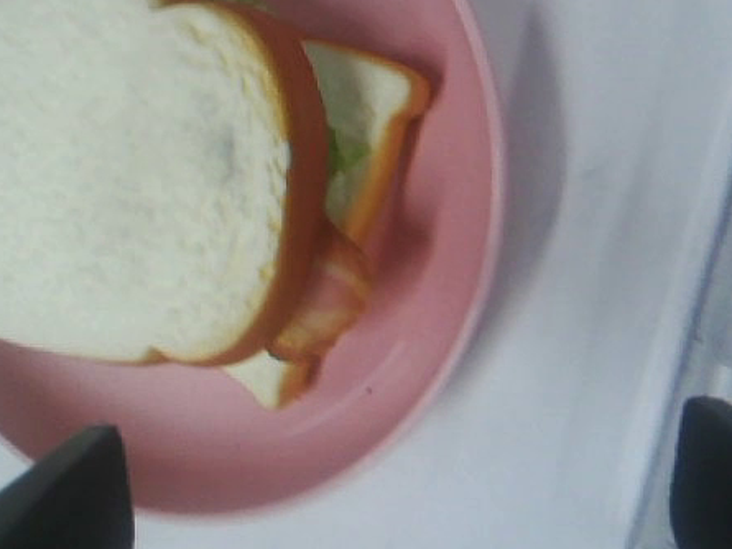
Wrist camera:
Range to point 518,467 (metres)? 0.248 metres
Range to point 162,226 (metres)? 0.208 metres
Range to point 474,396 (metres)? 0.249 metres
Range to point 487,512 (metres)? 0.254 metres
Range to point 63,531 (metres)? 0.099 metres
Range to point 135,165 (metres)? 0.208 metres
